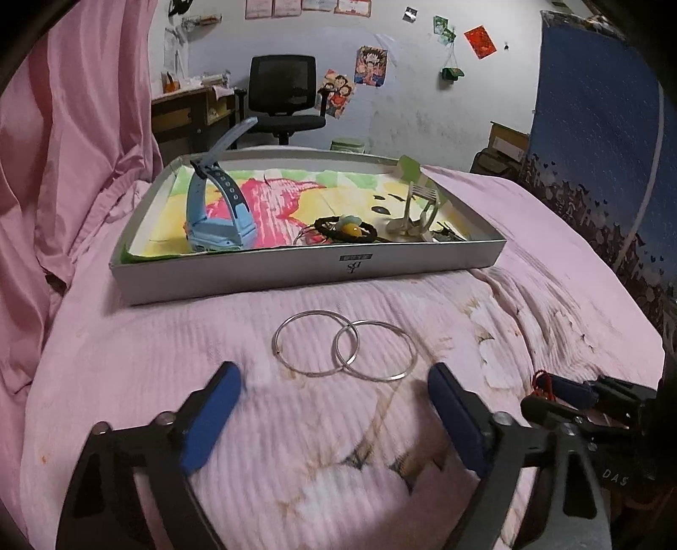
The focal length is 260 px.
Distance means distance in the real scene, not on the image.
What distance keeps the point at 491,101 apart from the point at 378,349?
2963 mm

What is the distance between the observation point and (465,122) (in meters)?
1.875

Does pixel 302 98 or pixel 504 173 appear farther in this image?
pixel 302 98

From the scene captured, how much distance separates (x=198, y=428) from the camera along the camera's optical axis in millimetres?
68

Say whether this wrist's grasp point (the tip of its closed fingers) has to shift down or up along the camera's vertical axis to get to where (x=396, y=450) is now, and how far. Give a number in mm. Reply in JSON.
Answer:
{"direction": "down", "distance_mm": 26}

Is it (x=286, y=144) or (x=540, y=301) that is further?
(x=286, y=144)

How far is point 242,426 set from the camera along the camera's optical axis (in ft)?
0.294

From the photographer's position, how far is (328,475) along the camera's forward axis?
0.254ft

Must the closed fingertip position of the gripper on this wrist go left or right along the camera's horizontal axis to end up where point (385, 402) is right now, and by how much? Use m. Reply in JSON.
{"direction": "right", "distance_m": 0.022}

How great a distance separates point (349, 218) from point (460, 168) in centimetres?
270.7

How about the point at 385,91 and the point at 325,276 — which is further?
the point at 385,91

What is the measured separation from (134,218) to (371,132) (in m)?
2.199

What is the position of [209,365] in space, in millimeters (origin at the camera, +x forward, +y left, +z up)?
(114, 61, -35)

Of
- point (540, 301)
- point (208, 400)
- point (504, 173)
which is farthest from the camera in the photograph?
point (504, 173)

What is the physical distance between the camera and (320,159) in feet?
1.158

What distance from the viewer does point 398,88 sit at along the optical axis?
1.610m

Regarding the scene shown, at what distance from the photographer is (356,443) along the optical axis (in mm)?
88

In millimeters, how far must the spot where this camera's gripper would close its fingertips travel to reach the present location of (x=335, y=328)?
21

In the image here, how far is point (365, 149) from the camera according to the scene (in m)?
1.981

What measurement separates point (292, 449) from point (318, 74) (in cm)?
219.9

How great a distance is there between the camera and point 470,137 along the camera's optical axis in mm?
2001

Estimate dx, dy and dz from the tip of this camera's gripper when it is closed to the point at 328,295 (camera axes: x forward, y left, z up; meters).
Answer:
(0.034, 0.003, 0.034)

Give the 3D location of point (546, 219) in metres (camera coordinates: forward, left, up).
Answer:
(0.429, -0.481, 0.170)

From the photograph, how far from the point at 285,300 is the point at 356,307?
43mm

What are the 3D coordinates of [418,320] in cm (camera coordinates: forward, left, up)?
(15.6, -5.2, -1.6)

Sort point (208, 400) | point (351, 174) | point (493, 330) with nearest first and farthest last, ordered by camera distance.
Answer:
1. point (208, 400)
2. point (493, 330)
3. point (351, 174)

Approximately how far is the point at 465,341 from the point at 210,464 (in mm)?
157
